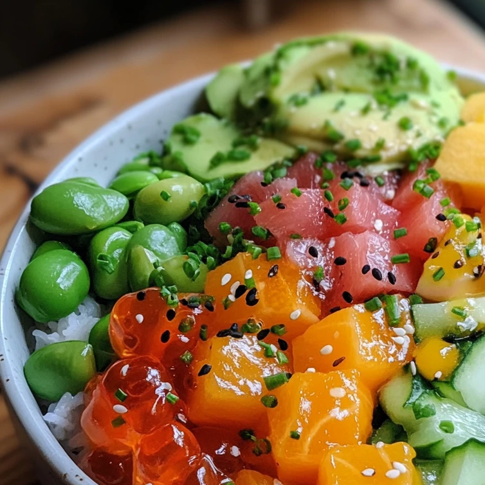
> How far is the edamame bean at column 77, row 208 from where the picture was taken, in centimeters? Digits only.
26.7
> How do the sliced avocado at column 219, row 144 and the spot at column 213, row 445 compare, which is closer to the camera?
spot at column 213, row 445
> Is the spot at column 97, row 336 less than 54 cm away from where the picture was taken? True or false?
true
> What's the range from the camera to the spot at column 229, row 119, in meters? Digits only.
0.312
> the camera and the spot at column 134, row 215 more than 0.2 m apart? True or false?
true
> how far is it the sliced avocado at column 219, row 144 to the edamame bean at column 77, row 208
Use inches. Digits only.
2.0
